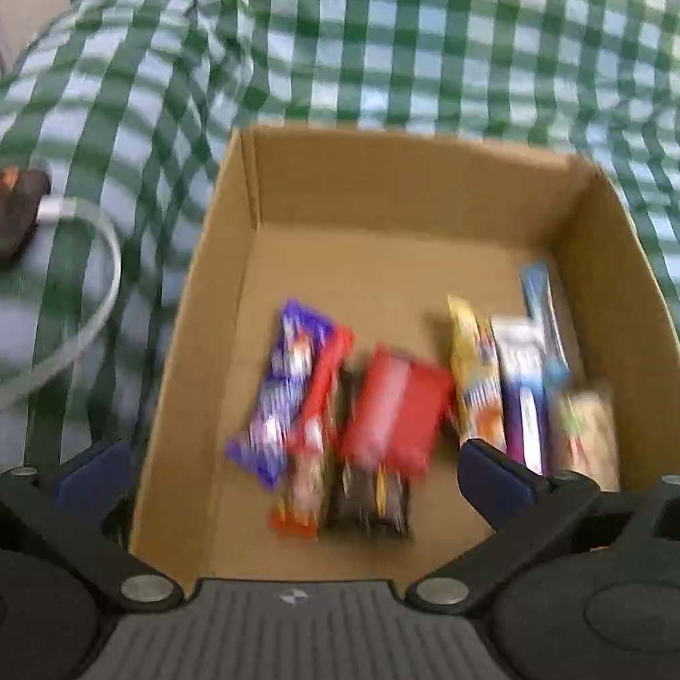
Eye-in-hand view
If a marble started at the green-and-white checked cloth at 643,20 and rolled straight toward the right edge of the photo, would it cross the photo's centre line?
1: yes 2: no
2
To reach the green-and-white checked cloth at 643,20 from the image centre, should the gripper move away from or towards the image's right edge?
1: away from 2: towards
2
